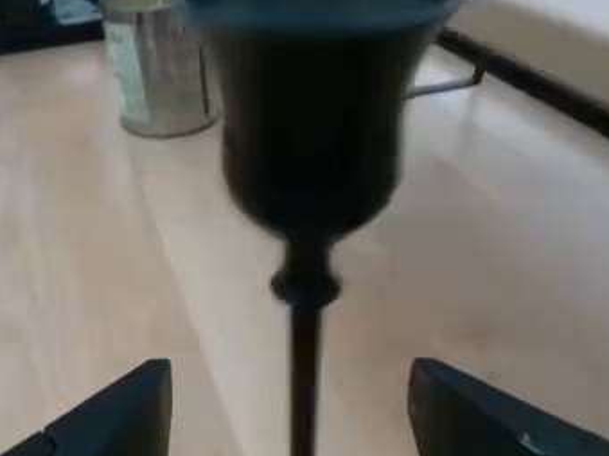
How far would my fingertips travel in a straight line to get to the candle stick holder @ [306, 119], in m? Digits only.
0.059
